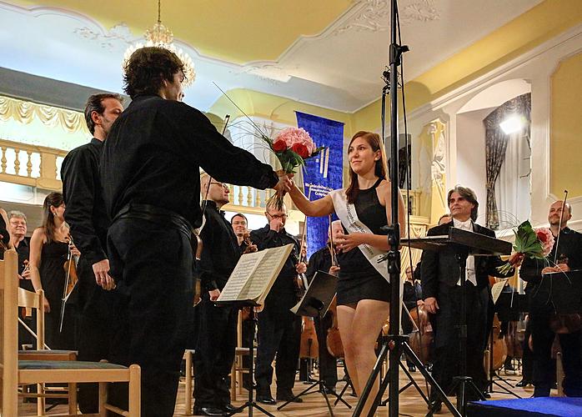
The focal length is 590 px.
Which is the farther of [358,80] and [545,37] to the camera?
[358,80]

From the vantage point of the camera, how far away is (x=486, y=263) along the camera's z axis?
13.9 ft

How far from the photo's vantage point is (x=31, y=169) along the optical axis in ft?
33.6

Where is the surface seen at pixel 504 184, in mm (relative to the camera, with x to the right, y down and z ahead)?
(3803, -423, 10570)

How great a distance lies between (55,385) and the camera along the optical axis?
404 cm

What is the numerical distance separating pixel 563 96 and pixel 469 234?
6475mm

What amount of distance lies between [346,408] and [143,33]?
7525mm

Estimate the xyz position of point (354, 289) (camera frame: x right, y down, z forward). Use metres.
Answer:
(0.30, 0.38, 2.75)

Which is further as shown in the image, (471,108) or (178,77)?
(471,108)

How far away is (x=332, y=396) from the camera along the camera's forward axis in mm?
4996

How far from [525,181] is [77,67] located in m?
8.25

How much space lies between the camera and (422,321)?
16.0 feet

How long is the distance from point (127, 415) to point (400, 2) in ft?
26.5

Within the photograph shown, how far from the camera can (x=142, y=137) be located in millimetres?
1972

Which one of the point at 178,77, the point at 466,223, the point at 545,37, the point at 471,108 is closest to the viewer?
the point at 178,77

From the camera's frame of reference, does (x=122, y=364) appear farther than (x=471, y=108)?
No

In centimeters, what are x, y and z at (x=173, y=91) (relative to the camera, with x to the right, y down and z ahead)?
(-43, -43, 220)

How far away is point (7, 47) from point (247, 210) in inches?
198

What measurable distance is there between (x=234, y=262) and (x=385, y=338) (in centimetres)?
199

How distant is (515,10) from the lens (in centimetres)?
867

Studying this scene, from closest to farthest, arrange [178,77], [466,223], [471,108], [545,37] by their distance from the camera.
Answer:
[178,77]
[466,223]
[545,37]
[471,108]

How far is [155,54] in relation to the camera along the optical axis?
6.98ft

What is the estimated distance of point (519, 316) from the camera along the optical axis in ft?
19.0
